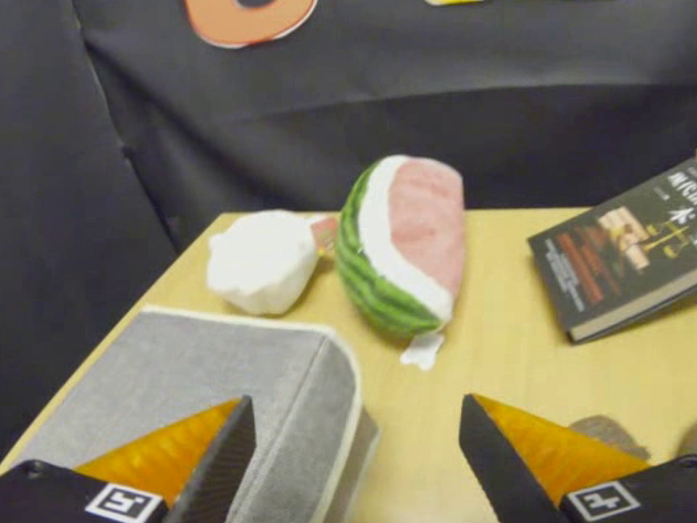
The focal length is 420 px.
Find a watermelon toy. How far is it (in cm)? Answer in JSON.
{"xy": [401, 215], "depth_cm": 45.7}
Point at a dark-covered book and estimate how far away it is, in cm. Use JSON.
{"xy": [651, 244], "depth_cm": 38.7}
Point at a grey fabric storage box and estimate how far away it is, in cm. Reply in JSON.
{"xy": [185, 359], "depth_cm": 25.7}
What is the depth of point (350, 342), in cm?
45.9
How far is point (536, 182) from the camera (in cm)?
72.7
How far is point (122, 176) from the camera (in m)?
0.901
